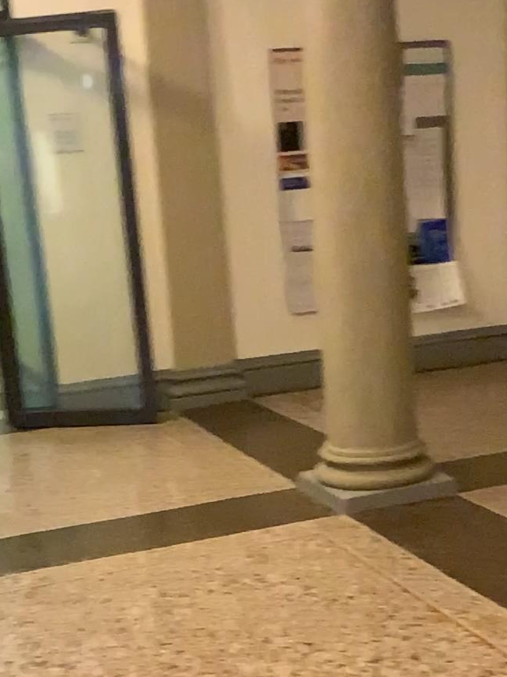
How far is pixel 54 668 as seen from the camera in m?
3.68

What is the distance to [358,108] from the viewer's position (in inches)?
198

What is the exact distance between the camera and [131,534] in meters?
4.90

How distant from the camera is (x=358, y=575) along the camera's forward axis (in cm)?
427

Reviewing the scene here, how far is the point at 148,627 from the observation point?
155 inches

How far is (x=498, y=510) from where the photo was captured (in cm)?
490
